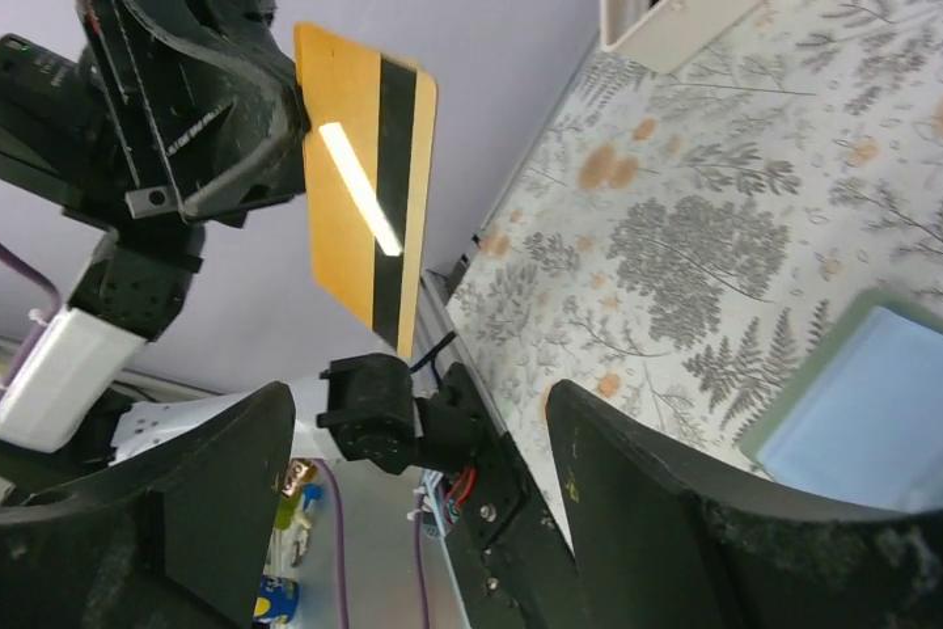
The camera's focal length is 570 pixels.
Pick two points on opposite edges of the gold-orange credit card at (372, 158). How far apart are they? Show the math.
Actual span ≈ 8.5 cm
Opposite edges: (363, 46), (387, 341)
Span in pixels = √((387 − 363)² + (341 − 46)²) = 296 px
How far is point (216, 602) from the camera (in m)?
0.093
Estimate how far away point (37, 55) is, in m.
0.269
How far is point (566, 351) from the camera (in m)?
0.469
